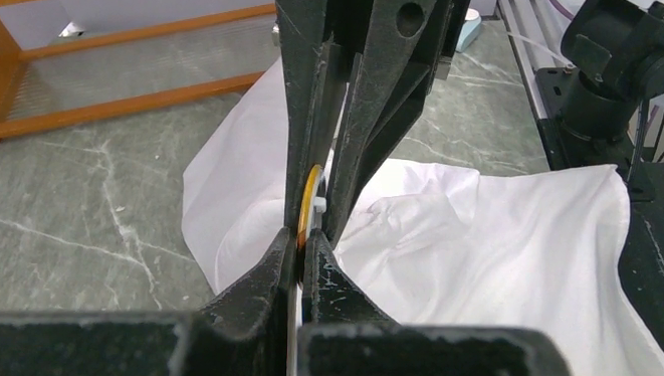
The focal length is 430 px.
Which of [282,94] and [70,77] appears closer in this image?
[282,94]

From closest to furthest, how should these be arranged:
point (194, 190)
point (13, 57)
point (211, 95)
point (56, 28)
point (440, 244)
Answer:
1. point (440, 244)
2. point (194, 190)
3. point (211, 95)
4. point (13, 57)
5. point (56, 28)

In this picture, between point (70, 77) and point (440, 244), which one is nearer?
point (440, 244)

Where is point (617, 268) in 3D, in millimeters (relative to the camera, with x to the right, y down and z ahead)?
(237, 67, 361)

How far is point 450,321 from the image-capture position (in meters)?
0.345

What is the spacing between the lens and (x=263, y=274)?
100 millimetres

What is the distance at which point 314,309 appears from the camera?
0.266 feet

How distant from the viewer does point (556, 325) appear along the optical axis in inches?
12.89

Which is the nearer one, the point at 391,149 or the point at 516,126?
the point at 391,149

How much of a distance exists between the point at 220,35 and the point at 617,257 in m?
0.571

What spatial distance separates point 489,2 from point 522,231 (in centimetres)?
43.7

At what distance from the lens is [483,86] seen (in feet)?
1.757

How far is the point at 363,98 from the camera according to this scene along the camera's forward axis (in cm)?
13.6

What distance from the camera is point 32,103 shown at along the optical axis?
577 mm

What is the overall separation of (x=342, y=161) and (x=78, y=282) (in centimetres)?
37.3

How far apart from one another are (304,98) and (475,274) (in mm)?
281

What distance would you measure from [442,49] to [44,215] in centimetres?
46.8

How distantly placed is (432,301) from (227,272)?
17.4 cm

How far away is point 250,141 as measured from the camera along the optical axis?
1.579ft

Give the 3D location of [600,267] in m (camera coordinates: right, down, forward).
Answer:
(0.209, 0.062, 0.340)

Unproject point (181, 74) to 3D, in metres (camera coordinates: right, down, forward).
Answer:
(-0.208, -0.156, 0.594)

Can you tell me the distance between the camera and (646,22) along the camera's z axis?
342 millimetres

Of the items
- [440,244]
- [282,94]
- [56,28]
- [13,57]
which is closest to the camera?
[440,244]
